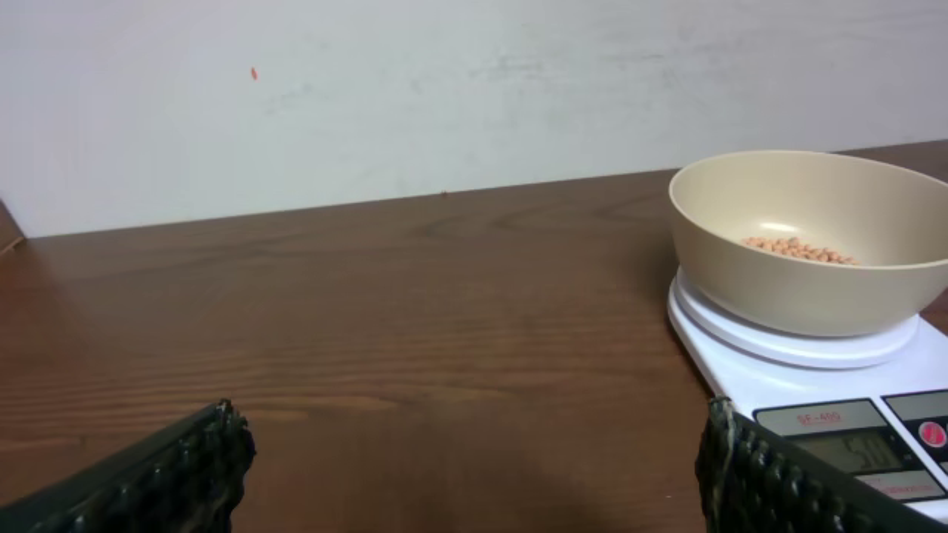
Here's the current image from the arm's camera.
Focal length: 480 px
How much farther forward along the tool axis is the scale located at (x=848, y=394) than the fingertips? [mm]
136 millimetres

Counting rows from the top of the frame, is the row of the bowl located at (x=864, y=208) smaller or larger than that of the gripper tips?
smaller

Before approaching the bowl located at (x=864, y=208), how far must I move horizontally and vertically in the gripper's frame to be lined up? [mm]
270 millimetres to the right, then 37 millimetres down

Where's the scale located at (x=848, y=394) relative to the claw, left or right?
right

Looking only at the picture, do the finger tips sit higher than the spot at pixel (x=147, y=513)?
yes

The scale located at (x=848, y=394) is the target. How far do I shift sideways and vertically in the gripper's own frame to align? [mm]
206 millimetres to the right, then 108 millimetres down

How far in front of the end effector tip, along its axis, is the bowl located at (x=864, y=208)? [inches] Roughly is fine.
10 inches

